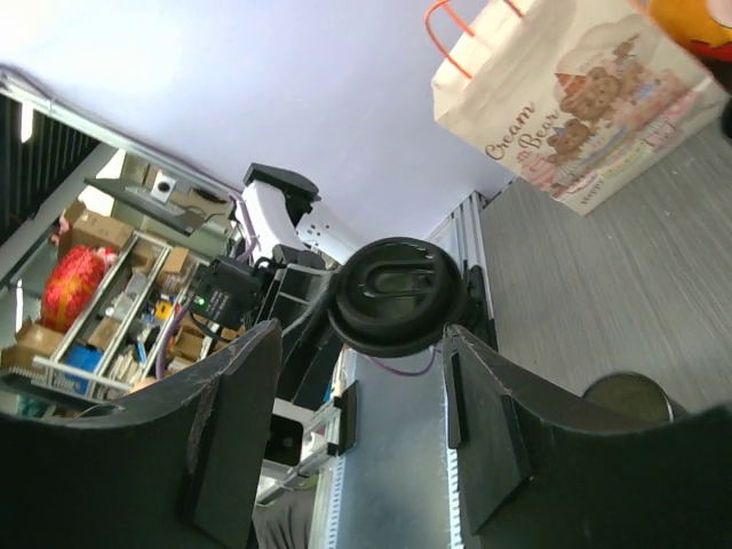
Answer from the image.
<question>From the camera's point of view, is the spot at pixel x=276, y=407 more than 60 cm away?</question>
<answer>no</answer>
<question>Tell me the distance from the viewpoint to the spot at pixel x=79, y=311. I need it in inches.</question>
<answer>The spot at pixel x=79, y=311 sits about 132.3 in away.</answer>
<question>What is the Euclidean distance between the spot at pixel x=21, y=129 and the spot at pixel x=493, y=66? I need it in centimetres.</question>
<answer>It comes to 378.4 cm.</answer>
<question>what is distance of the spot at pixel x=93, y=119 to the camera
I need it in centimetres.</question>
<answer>Roughly 90.4 cm.</answer>
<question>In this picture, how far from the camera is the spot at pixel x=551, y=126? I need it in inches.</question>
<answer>21.0 in or so.</answer>
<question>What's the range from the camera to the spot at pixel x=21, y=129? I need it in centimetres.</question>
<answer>Roughly 313.1 cm.</answer>
